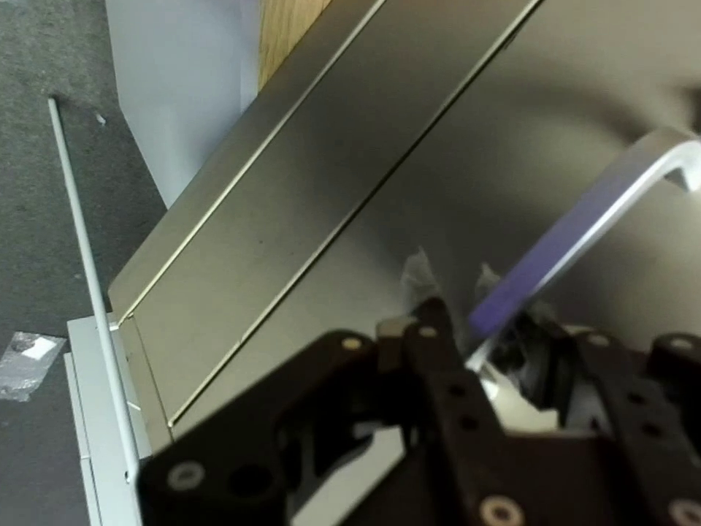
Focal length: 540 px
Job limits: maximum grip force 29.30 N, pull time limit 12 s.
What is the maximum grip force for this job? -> The maximum grip force is 29.30 N.
At what distance from the camera does the spot at pixel (207, 93) appear? Measure in mm. -> Around 409mm.
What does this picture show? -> A tilted close view shows black gripper parts around a bar handle on a grey-brown metallic surface, with a thin pale rod and a clear plastic packet over a dark grey floor at the left.
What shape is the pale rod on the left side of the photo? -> It is long, thin and straight.
From this vantage point, how far off is the spot at pixel (318, 301)? Measure in mm. -> Around 228mm.
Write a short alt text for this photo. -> A dark gripper at a shiny bar handle on a metallic panel, seen at a tilt.
how far away is the point seen at (570, 229) from the camera in this shot
Measure in mm. -> Around 139mm.
